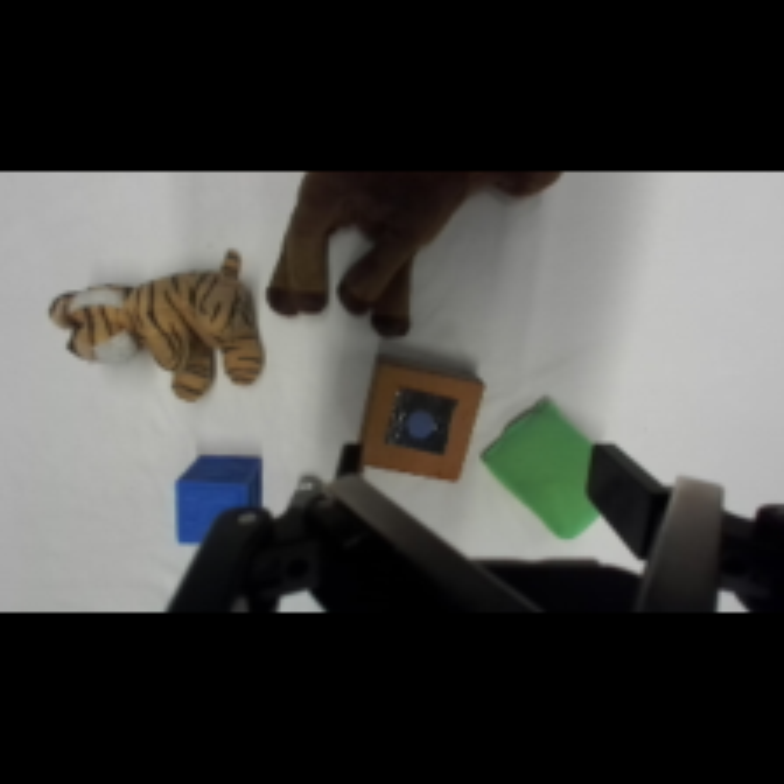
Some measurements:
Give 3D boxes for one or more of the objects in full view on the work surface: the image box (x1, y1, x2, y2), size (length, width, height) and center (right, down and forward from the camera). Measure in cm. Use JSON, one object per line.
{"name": "brown plush toy", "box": [49, 252, 266, 402], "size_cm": [12.1, 9.8, 6.4], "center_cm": [-16.6, -4.1, 32.5]}
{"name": "blue cube", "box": [175, 458, 262, 546], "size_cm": [6.0, 5.9, 5.1], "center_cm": [-14.2, 8.9, 36.2]}
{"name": "green block", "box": [483, 399, 598, 539], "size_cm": [8.6, 7.6, 6.5], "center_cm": [13.7, 6.4, 36.6]}

